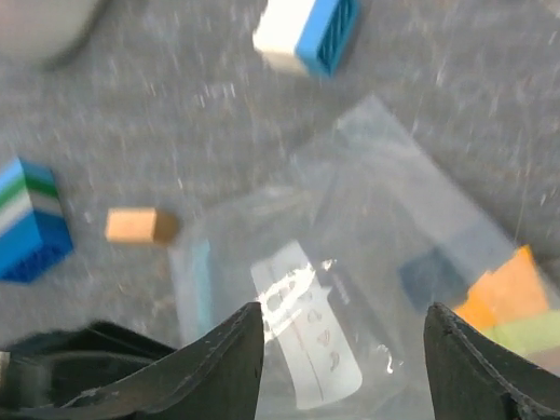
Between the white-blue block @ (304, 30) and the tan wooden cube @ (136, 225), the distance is 19.9 centimetres.
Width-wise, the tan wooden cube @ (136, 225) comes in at 2.8 centimetres.
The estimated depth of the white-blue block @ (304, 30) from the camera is 34.2 centimetres.
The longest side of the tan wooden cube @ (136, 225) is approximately 5.7 centimetres.
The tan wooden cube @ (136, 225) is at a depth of 37.2 centimetres.
